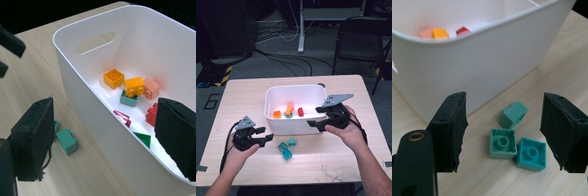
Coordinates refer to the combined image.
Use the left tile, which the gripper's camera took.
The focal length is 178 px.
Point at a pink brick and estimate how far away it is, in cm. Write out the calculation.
Position in the image: (152, 88)
Edges: (152, 78), (152, 99)
Apparent span = 99 - 78 = 21 px
Real span ~ 4.0 cm
Depth = focal length * real span / apparent span = 178 * 4.0 / 21 = 33.9 cm
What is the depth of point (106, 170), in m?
0.278
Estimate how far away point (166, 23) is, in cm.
28.0
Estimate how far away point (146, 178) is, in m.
0.179
